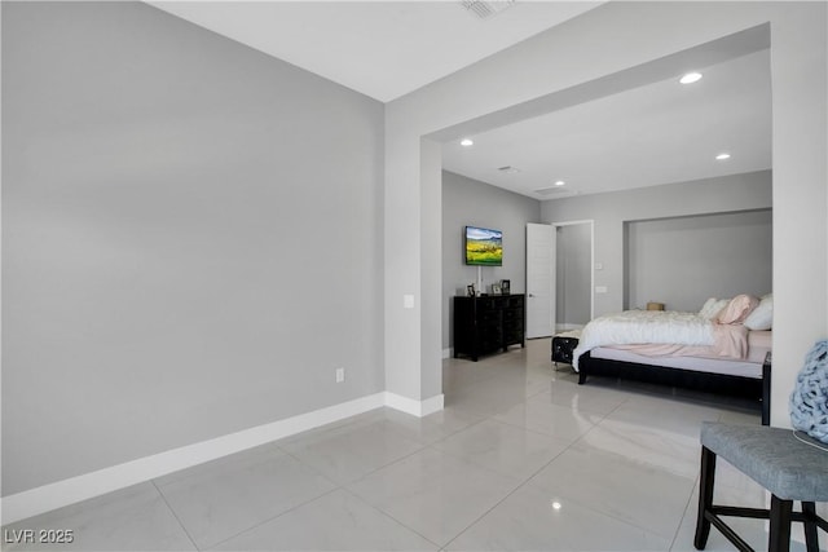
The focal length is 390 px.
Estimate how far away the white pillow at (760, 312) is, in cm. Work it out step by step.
Edge pixels: (767, 294), (767, 330)
True size ≈ 36.0 cm
Size in the image = 330 - 294 = 36 px
Depth = focal length · true size / size in the image = 390 · 36.0 / 36 = 390.0 cm
